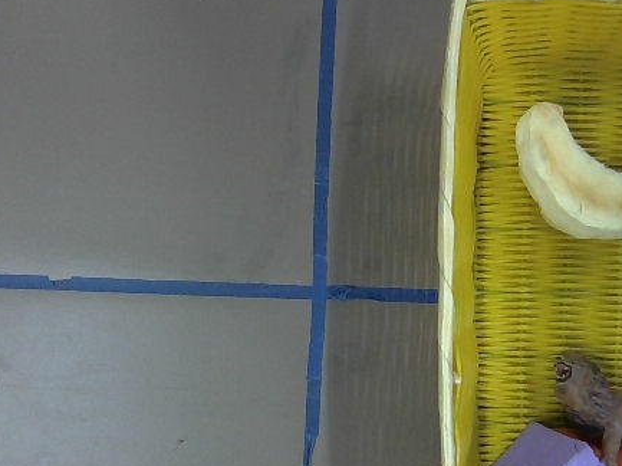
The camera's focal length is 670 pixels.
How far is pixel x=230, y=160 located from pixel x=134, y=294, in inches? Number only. 4.5
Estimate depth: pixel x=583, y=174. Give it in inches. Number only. 16.4
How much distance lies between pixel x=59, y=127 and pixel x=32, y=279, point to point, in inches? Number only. 4.2
